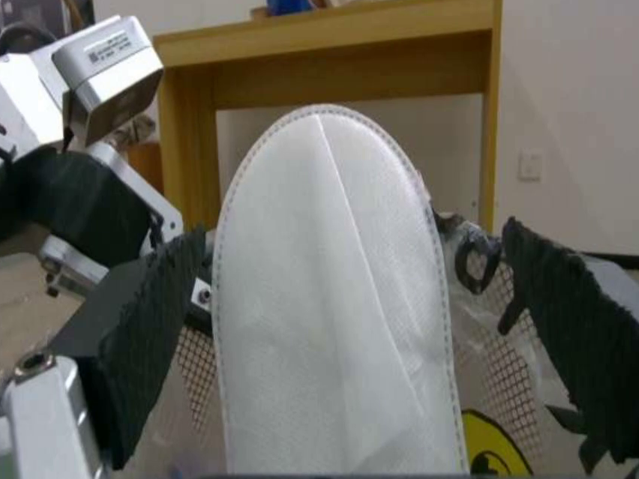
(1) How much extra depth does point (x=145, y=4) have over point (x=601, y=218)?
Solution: 1.3 feet.
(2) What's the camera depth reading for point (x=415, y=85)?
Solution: 5.0 feet.
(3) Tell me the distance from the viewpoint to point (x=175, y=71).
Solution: 4.6 feet.
